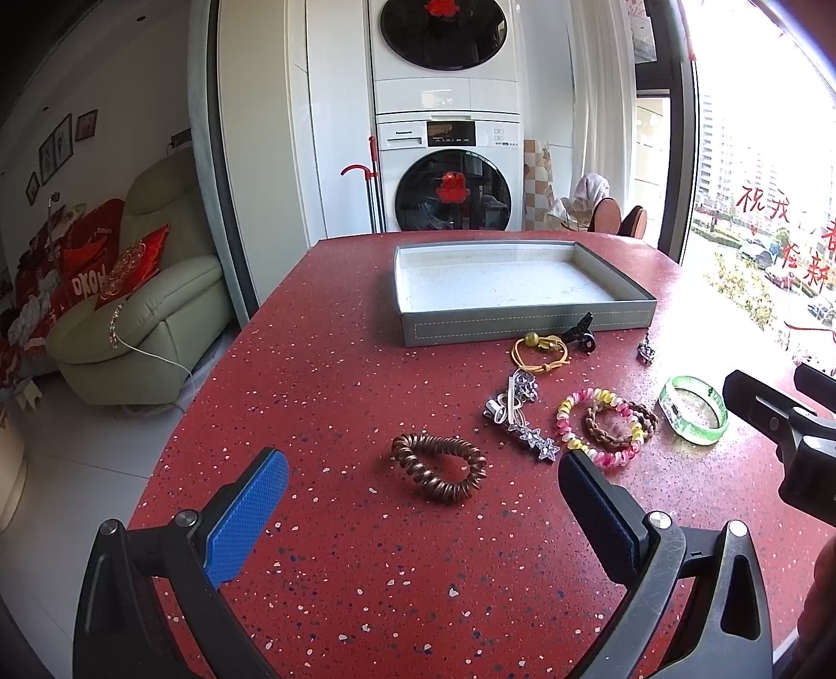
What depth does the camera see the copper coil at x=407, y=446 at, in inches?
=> 7.5 inches
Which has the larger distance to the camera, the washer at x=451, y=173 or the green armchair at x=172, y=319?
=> the washer
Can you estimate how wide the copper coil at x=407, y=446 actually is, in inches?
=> 2.0 inches
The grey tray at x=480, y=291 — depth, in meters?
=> 0.383 meters
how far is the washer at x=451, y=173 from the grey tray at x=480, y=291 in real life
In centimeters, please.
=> 101.6 centimeters
